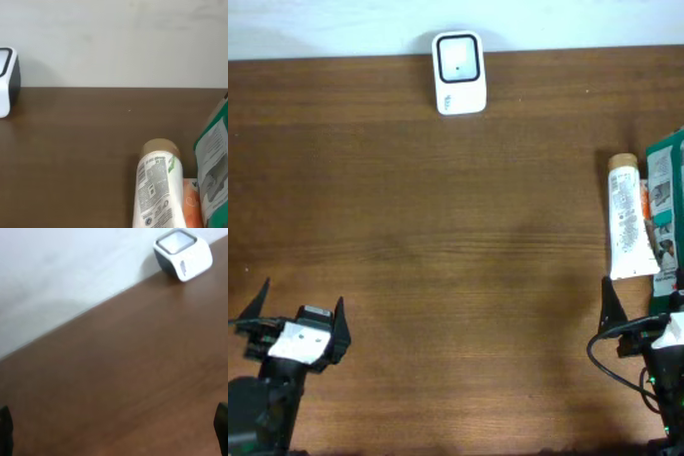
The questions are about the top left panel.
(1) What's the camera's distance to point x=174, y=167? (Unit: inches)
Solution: ~12.7in
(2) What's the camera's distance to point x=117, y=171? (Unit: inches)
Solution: ~15.6in
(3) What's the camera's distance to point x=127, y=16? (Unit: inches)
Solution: ~22.5in
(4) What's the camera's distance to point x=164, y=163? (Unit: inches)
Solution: ~12.8in
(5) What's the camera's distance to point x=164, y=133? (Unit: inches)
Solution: ~18.7in
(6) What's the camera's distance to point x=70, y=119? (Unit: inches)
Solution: ~20.3in
